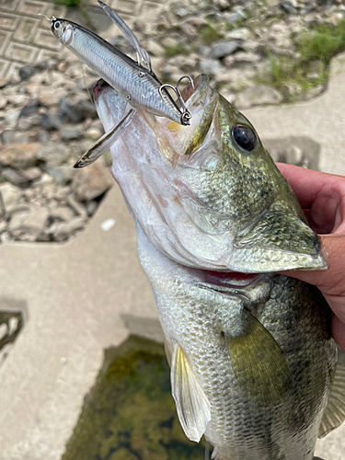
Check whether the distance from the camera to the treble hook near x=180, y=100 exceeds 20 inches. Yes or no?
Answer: No.
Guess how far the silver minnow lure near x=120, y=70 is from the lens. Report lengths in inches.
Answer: 9.3 inches.
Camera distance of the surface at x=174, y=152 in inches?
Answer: 10.6 inches.
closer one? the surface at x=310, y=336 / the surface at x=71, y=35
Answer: The surface at x=71, y=35.
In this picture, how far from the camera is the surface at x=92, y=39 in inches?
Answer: 9.2 inches.
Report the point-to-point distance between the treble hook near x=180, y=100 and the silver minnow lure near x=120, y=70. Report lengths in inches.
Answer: 1.3 inches.
